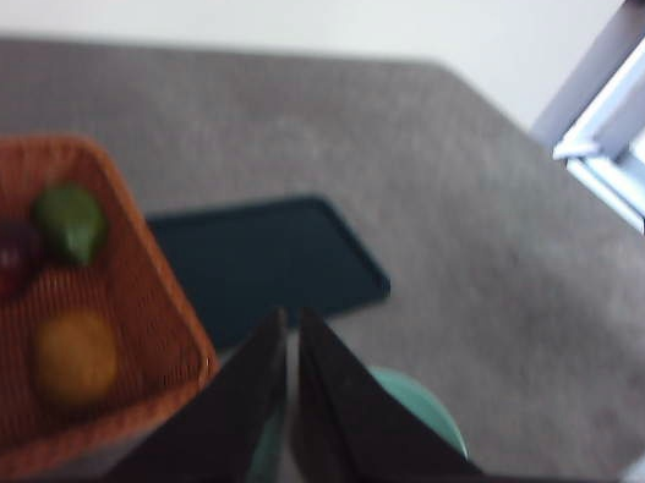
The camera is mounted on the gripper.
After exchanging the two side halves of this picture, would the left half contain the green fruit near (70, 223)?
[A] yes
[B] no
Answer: [B] no
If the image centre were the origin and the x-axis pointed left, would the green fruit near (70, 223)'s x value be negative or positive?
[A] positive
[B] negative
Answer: [A] positive
